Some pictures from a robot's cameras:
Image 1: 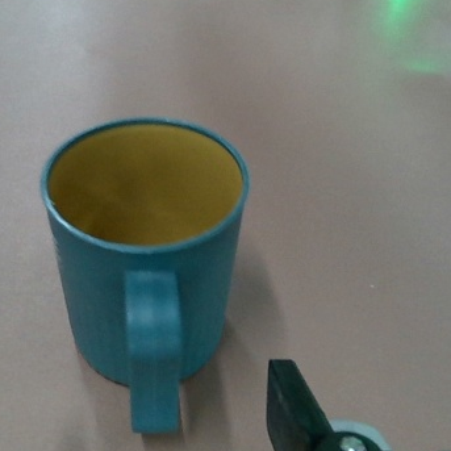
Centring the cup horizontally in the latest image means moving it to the right.
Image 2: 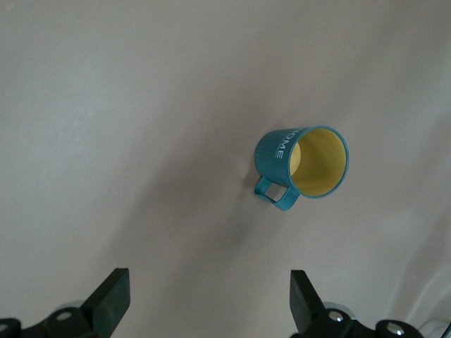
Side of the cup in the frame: right.
